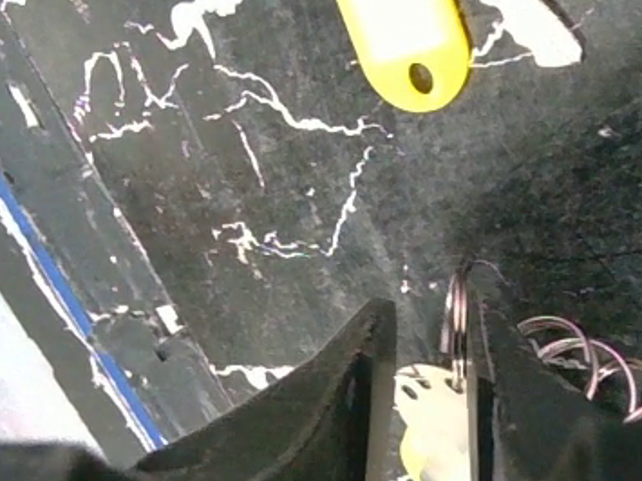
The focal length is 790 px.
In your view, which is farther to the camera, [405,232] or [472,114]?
[405,232]

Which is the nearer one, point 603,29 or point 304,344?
point 603,29

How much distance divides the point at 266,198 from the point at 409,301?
0.044 meters

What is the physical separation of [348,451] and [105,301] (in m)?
0.215

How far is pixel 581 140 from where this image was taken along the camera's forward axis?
0.125 metres

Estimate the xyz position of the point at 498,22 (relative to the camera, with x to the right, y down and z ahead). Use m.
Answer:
(0.029, -0.036, 0.125)

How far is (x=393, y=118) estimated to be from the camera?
152 millimetres

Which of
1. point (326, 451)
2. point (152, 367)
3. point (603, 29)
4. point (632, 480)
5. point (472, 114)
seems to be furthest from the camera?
point (152, 367)

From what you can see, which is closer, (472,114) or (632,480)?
(632,480)

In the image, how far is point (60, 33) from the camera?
0.219 meters

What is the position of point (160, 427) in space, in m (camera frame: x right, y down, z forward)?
(-0.059, 0.071, 0.316)

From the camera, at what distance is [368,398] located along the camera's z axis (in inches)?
4.13

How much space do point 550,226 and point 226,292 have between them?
0.114 meters

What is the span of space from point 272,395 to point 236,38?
0.313ft

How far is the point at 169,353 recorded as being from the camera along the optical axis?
0.908 ft

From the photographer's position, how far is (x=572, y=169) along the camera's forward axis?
0.423ft

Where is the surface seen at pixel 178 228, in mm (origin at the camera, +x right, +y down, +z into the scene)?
(-38, -3, 229)

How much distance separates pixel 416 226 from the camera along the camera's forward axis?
0.532 feet

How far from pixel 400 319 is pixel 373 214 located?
0.027 m

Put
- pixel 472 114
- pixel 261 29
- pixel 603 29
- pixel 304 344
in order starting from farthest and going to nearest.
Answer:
1. pixel 304 344
2. pixel 261 29
3. pixel 472 114
4. pixel 603 29

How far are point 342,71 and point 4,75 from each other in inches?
5.79

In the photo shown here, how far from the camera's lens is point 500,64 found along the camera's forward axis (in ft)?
0.422

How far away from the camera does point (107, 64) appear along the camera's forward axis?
0.691ft
